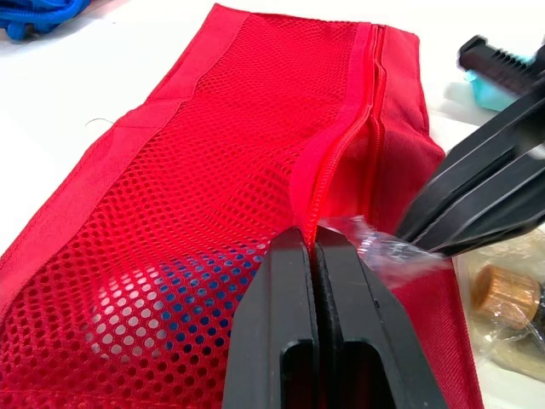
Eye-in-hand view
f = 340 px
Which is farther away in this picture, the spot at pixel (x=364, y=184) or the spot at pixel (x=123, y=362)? the spot at pixel (x=364, y=184)
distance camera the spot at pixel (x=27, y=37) 298 mm
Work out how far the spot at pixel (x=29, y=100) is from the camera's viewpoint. 226 mm
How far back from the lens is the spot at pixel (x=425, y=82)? 247 mm
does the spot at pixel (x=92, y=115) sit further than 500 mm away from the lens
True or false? false
